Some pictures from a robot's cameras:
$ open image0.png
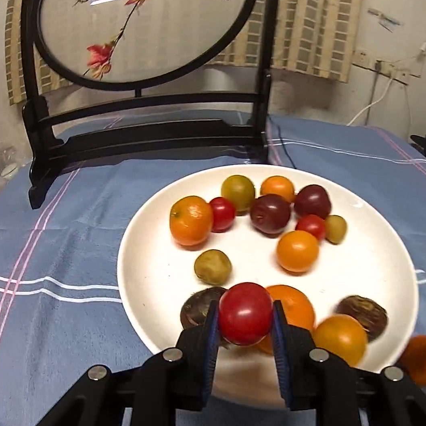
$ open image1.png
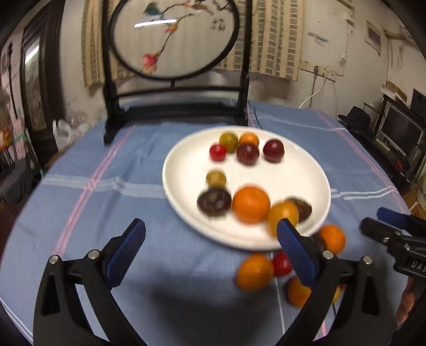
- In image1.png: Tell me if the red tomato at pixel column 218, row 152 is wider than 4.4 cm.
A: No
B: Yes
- A
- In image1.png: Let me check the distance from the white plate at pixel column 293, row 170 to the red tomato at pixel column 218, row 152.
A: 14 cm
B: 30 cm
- A
